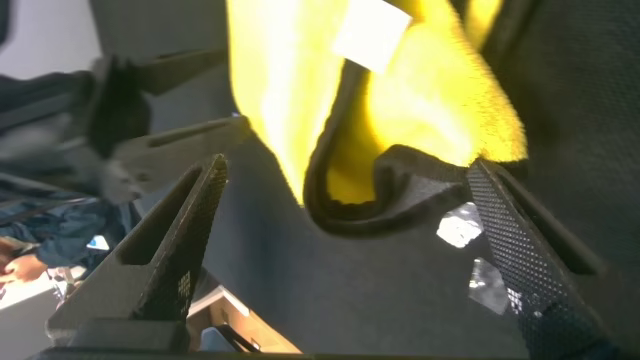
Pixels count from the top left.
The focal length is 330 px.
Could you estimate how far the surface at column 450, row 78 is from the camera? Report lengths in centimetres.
I'd estimate 11.9 centimetres.
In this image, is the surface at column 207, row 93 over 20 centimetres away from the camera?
yep
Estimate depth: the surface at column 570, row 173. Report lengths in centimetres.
The camera is 13.0 centimetres from the surface at column 570, row 173.
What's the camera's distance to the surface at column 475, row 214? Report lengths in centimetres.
About 16.3 centimetres.
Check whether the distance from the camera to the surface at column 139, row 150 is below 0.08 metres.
nope
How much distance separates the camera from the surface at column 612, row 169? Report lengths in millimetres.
It's 121 millimetres away.
